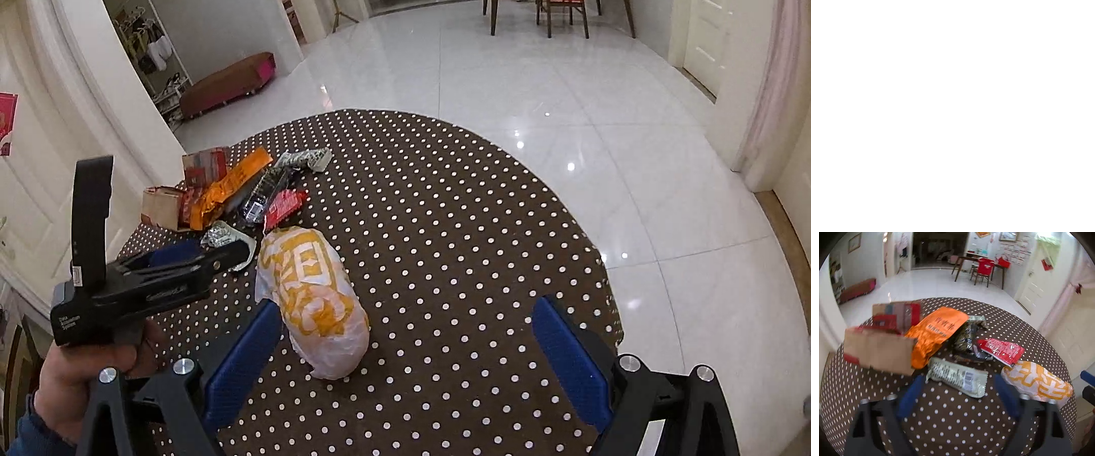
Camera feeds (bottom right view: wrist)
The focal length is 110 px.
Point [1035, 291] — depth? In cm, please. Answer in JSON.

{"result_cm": 162.8}

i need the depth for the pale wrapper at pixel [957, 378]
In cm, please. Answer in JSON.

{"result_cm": 12.2}

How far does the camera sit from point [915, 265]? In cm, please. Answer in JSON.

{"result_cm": 330.7}

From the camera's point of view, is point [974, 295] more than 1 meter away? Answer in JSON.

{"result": true}

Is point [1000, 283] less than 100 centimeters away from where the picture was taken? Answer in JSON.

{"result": false}

